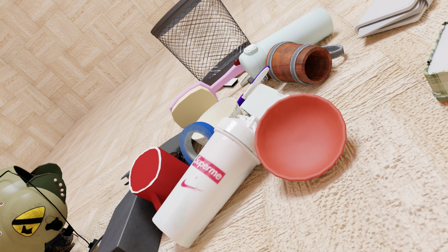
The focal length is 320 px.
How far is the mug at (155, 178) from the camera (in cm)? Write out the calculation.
Edges: (169, 153), (138, 196)
True size parallel to the image plane ≈ 9.4 cm
Size in the image = √((169 − 138)² + (196 − 153)²) = 53 px
Distance from the camera = focal length × true size ÷ size in the image = 320 × 9.4 ÷ 53 = 56.8 cm
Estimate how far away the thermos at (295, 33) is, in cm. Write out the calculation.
Edges: (242, 66), (331, 17)
True size parallel to the image plane ≈ 21.8 cm
Size in the image = √((331 − 242)² + (66 − 17)²) = 102 px
Distance from the camera = focal length × true size ÷ size in the image = 320 × 21.8 ÷ 102 = 68.4 cm
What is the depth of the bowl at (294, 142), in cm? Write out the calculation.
Edges: (254, 138), (346, 138)
True size parallel to the image plane ≈ 12.5 cm
Size in the image = 346 − 254 = 92 px
Distance from the camera = focal length × true size ÷ size in the image = 320 × 12.5 ÷ 92 = 43.5 cm
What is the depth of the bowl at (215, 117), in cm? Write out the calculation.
Edges: (192, 138), (236, 101)
True size parallel to the image plane ≈ 11.7 cm
Size in the image = √((236 − 192)² + (138 − 101)²) = 57 px
Distance from the camera = focal length × true size ÷ size in the image = 320 × 11.7 ÷ 57 = 65.7 cm
